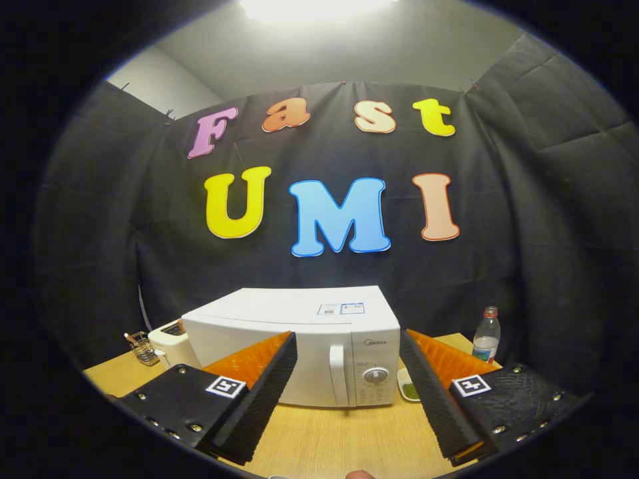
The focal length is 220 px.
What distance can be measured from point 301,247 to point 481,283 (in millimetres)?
666

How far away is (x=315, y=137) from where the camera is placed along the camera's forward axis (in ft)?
2.62

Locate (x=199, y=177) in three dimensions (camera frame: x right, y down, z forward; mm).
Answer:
(-565, -328, 863)

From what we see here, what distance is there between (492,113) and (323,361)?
3.588ft

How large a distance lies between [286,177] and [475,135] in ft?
2.67

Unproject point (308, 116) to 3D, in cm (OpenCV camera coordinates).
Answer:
(-7.2, -62.2, 82.5)

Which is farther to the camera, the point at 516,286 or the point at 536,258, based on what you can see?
the point at 516,286

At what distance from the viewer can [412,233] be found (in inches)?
27.91

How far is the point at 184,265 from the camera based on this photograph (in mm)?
819

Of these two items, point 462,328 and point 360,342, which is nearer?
point 360,342

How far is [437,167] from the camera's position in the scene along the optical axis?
713 millimetres

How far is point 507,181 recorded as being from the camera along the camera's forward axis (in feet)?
1.76

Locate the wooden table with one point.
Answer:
(333, 439)

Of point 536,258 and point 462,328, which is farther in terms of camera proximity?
point 462,328

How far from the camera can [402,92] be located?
30.64 inches

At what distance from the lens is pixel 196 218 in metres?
0.83

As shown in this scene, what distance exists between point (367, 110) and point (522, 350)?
1.27m

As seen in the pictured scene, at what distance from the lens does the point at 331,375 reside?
25.6 centimetres
